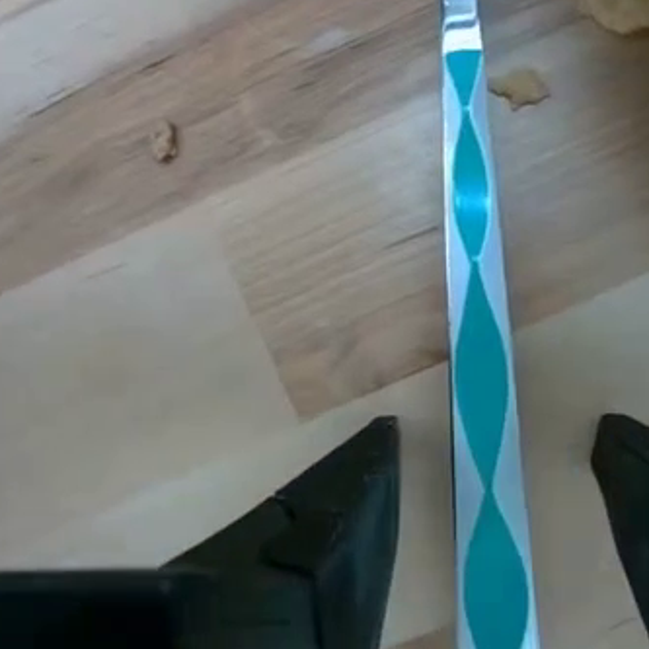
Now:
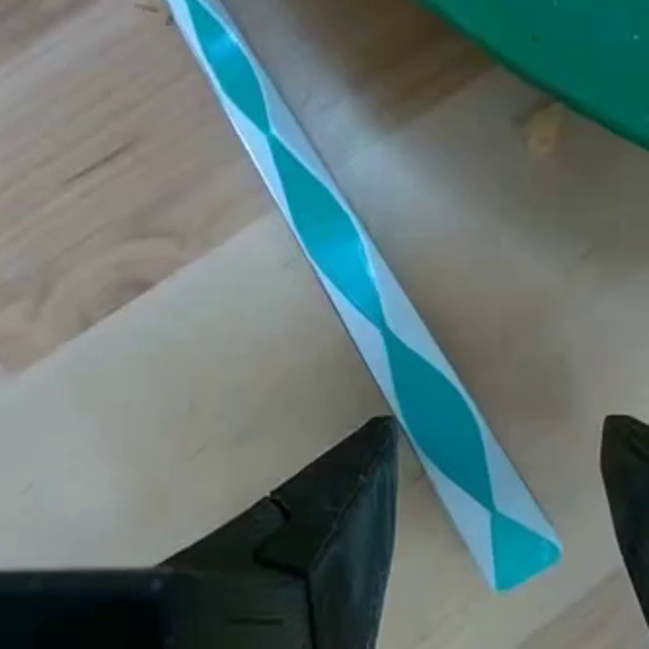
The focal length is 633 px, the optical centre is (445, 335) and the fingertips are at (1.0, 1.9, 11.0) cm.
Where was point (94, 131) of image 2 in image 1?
[418, 205]
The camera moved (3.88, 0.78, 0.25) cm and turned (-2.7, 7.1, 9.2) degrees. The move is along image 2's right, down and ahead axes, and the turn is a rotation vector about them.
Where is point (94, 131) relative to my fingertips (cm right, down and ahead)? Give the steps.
Match in image 1: (418, 205)
Lens distortion: small
Without the rotation = (418, 205) rotated by (2.7, -7.1, -9.2) degrees = (315, 184)
Disparity in x = 315 − 94 = 221 px
Pixels from centre = 315 − 445 = -130 px
Depth = (focal length × move right − pixels from centre × move ahead) ÷ disparity = (633 × 3.88 − (-130) × 0.25) ÷ 221 = (2456.04 − (-32.5)) ÷ 221 = 2488.54 ÷ 221 = 11.3 cm
Right of the camera = (x − centre x) × depth ÷ focal length = (94 − 445) × 11.3 ÷ 633 = -6.3 cm
Down from the camera = (y − centre y) × depth ÷ focal length = (131 − 335) × 11.3 ÷ 633 = -3.6 cm
From the fingertips = (right, down, depth) − fingertips = (-6.3, -3.6, 11.3) − (1.0, 1.9, 11.0) = (-7.3, -5.5, 0.3) cm
Between the fingers? no
